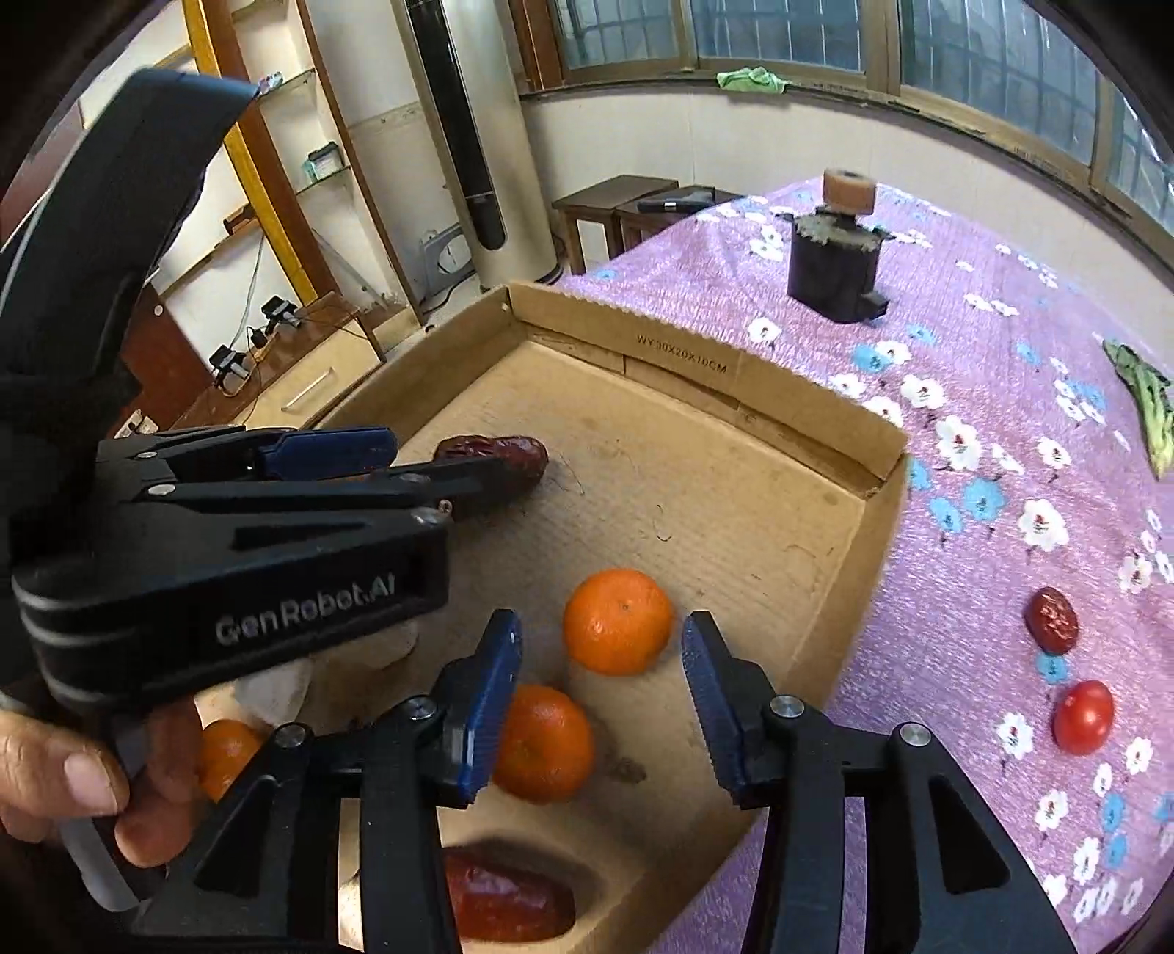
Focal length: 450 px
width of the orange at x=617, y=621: 3.2 cm
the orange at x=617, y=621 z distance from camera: 12.2 cm
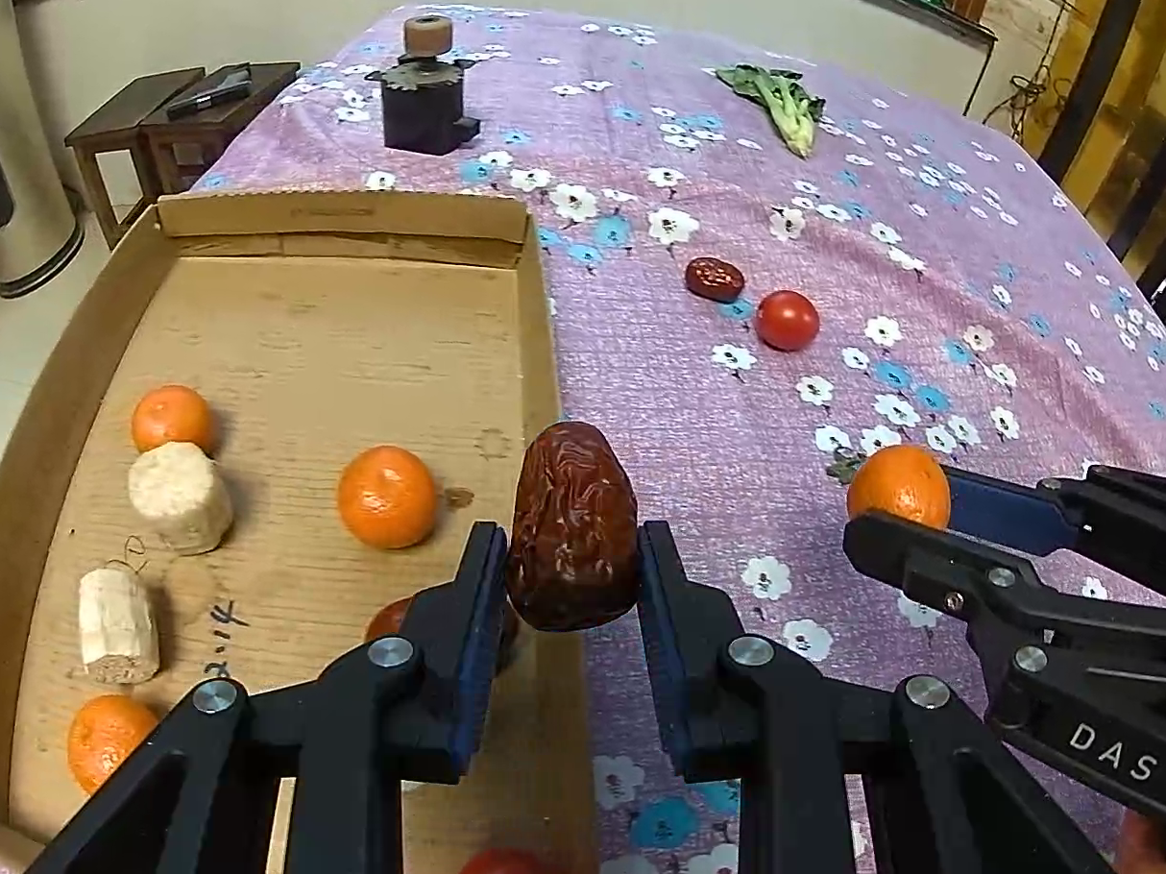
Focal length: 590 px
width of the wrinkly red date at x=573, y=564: 2.4 cm
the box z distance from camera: 25.4 cm
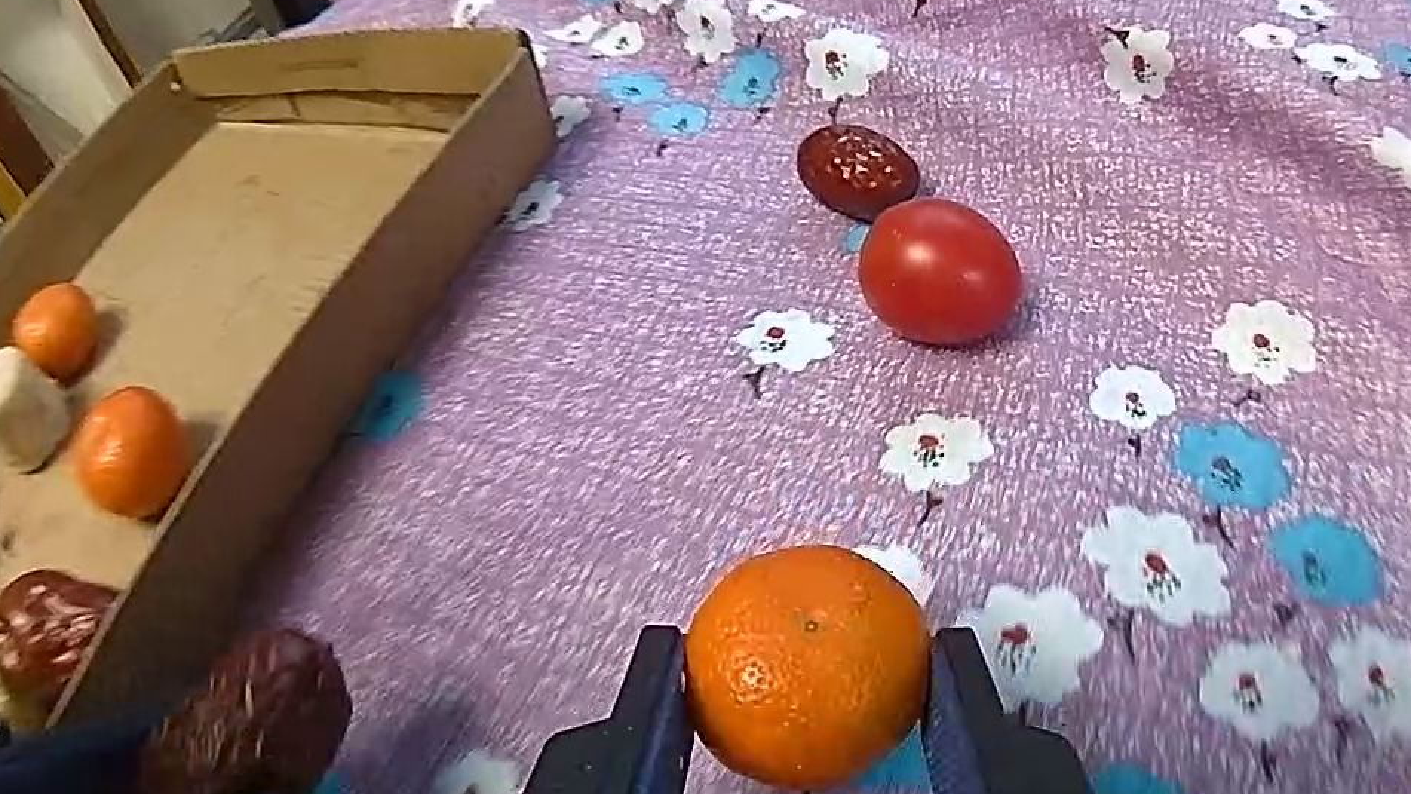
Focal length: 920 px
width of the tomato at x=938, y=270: 3.3 cm
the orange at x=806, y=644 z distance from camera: 10.7 cm
